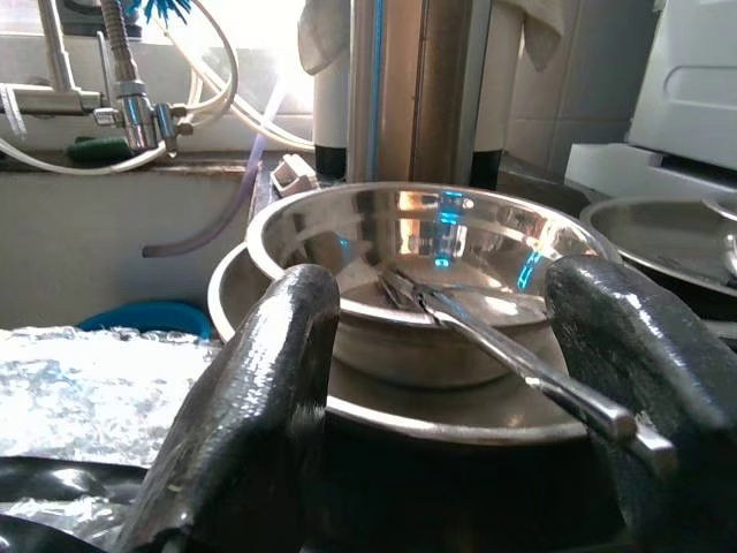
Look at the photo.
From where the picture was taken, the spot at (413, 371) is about 15 centimetres away.
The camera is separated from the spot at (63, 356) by 15 centimetres.
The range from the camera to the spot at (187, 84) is 53 centimetres.
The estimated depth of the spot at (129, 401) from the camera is 14 centimetres.
